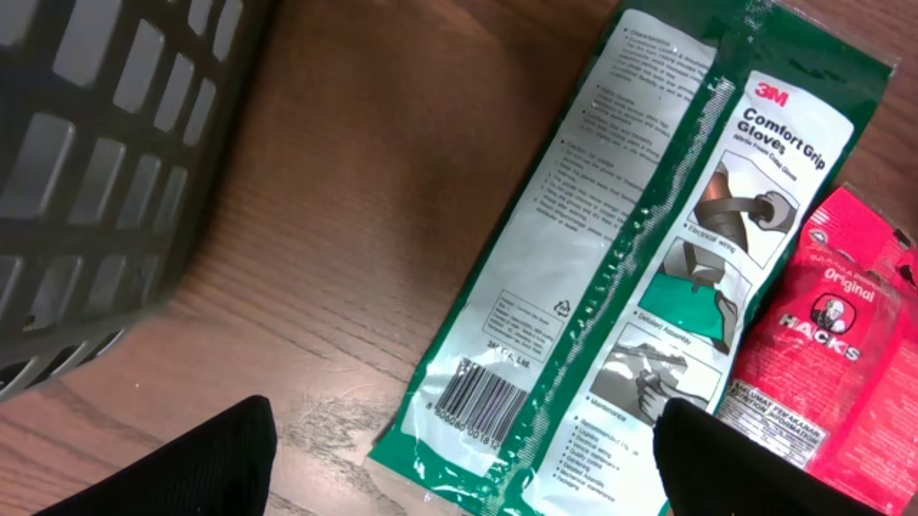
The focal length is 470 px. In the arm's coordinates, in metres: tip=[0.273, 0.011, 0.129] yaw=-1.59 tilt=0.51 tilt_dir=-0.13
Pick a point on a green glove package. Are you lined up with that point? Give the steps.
Green glove package: at (722, 106)
Spot straight below the gripper: (441, 341)
Error right in the picture ≈ 0.135 m
Error up in the picture ≈ 0.117 m
Picture right, in the arm's axes = (cos(yaw), sin(yaw)) = (cos(-1.59), sin(-1.59)) = (-0.019, -1.000)
Picture up, in the arm's axes = (-sin(yaw), cos(yaw)) = (1.000, -0.019)
Move = error right × picture right + error up × picture up = 0.135 × (-0.019, -1.000) + 0.117 × (1.000, -0.019) = (0.114, -0.137) m
Target = tip + move = (0.273, 0.011) + (0.114, -0.137) = (0.387, -0.126) m
Length of the move = √(0.114² + (-0.137)²) = 0.178 m
Lined up (within 0.02 m)? 0.178 ≥ 0.02, so no
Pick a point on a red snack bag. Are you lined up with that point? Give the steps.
Red snack bag: at (821, 402)
Spot straight below the gripper: (441, 341)
Error right in the picture ≈ 0.172 m
Error up in the picture ≈ -0.023 m
Picture right, in the arm's axes = (cos(yaw), sin(yaw)) = (cos(-1.59), sin(-1.59)) = (-0.019, -1.000)
Picture up, in the arm's axes = (-sin(yaw), cos(yaw)) = (1.000, -0.019)
Move = error right × picture right + error up × picture up = 0.172 × (-0.019, -1.000) + (-0.023) × (1.000, -0.019) = (-0.026, -0.172) m
Target = tip + move = (0.273, 0.011) + (-0.026, -0.172) = (0.247, -0.161) m
Length of the move = √((-0.026)² + (-0.172)²) = 0.174 m
Lined up (within 0.02 m)? 0.174 ≥ 0.02, so no
